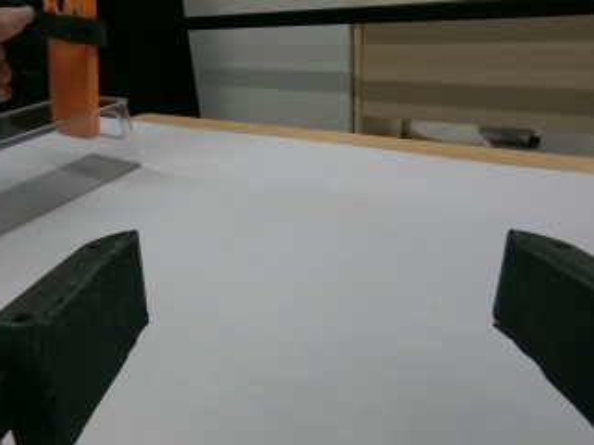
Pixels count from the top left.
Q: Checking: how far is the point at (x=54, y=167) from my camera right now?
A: about 14.4 inches
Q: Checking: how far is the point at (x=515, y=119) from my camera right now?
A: about 52.2 inches
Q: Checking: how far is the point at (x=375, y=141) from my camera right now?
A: about 20.2 inches
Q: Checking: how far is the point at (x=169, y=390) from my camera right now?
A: about 7.6 inches
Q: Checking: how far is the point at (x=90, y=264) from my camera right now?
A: about 3.0 inches
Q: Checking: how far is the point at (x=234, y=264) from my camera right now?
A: about 11.0 inches
